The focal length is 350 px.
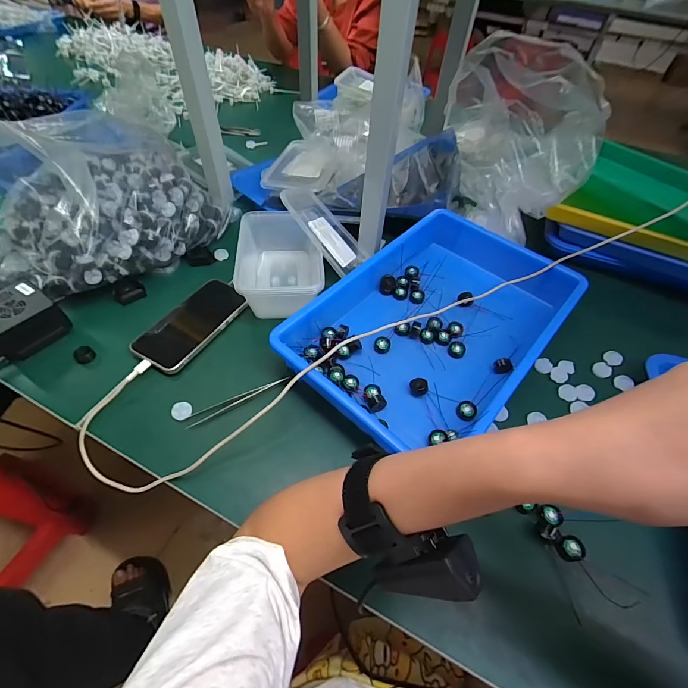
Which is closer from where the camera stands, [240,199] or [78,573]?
[240,199]

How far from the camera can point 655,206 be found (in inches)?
23.81

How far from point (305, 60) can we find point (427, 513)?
0.89 m

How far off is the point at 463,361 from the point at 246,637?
1.192 ft

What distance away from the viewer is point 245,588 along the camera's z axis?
0.21 metres

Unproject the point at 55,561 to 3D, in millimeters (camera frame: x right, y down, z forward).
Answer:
(-726, 548, 881)

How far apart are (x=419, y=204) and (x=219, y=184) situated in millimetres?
360

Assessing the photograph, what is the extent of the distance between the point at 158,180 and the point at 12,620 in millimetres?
617

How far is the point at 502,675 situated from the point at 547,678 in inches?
1.46

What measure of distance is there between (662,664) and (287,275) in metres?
0.57

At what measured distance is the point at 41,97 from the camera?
0.74 meters

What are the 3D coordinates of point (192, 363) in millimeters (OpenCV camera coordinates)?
(-192, 24, 443)

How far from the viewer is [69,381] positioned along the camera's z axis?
1.392 feet

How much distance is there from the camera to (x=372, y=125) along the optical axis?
424 millimetres

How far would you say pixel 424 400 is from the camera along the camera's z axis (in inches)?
16.58

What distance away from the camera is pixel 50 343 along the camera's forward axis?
449mm

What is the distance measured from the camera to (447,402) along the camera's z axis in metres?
0.42

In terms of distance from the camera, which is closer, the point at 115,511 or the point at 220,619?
the point at 220,619

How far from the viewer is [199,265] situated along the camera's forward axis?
0.57 meters

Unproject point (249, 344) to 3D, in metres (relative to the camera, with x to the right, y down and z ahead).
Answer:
(-0.128, 0.001, 0.473)

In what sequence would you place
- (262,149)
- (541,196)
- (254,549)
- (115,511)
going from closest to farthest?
(254,549)
(541,196)
(262,149)
(115,511)

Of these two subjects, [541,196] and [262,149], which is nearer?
[541,196]

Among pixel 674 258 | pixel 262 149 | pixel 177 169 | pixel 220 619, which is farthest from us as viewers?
pixel 262 149
